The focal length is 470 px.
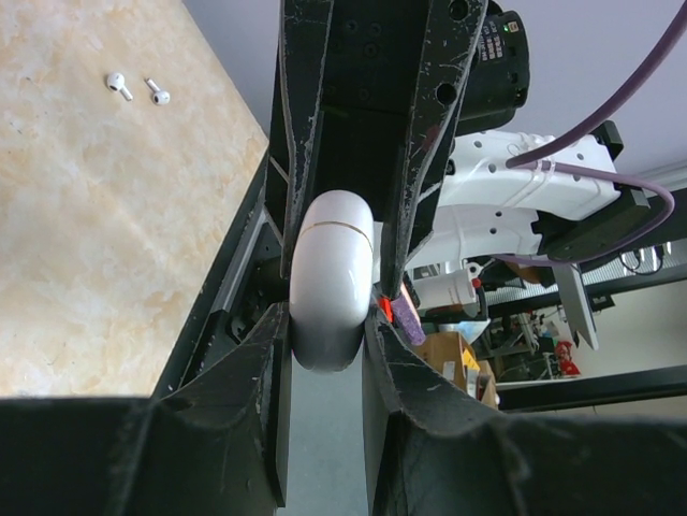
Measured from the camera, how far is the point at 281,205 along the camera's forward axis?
0.212m

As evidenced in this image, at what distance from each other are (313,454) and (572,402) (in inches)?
168.68

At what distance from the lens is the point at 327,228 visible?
0.409 feet

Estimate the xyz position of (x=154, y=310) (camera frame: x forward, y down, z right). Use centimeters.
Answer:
(43.4, 5.0, -18.1)

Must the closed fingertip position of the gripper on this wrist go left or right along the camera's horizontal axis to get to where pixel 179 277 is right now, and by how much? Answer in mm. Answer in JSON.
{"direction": "left", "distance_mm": 165}

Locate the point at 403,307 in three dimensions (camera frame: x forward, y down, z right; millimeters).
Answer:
(1049, 112, 132)

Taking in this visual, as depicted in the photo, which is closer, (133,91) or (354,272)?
(354,272)

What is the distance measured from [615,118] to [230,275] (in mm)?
627

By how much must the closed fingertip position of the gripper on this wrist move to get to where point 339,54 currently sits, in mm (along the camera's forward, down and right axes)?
(47, -105, 4)

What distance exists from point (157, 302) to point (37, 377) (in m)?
0.135

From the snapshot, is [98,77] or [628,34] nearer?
[98,77]

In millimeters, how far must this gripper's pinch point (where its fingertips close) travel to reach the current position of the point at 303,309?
27

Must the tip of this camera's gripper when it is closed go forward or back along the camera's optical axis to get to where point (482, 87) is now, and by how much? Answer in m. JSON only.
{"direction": "forward", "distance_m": 0.116}

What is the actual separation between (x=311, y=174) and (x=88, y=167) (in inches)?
12.71

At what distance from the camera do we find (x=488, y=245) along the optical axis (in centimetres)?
49.6

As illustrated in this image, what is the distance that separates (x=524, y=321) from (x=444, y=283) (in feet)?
16.507

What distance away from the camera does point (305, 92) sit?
17.6cm

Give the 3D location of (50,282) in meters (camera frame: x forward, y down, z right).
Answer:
(0.345, 0.019, -0.225)

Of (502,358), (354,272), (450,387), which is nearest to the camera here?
(450,387)

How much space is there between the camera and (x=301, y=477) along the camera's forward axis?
1.881 feet

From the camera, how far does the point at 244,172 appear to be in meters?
0.648

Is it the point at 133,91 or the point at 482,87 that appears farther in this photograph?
the point at 133,91

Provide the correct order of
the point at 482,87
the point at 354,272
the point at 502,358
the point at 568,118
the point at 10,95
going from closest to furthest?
the point at 354,272 < the point at 482,87 < the point at 10,95 < the point at 568,118 < the point at 502,358

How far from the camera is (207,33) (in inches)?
26.23

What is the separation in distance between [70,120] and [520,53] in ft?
1.208

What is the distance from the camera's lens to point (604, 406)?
4187mm

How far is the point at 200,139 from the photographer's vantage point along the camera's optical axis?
570mm
